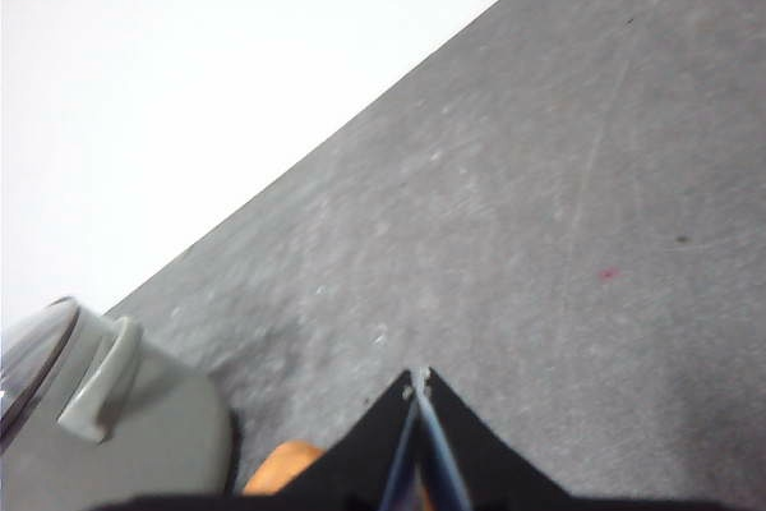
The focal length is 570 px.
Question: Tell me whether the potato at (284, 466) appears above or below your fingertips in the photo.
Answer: Below.

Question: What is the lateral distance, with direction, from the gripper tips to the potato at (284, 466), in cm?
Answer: 5.9cm to the left.

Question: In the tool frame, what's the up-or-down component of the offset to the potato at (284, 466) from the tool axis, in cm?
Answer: 10.0cm down.

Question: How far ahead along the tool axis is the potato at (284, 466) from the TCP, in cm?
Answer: 9.2cm.

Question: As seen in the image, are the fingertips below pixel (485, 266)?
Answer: Yes.

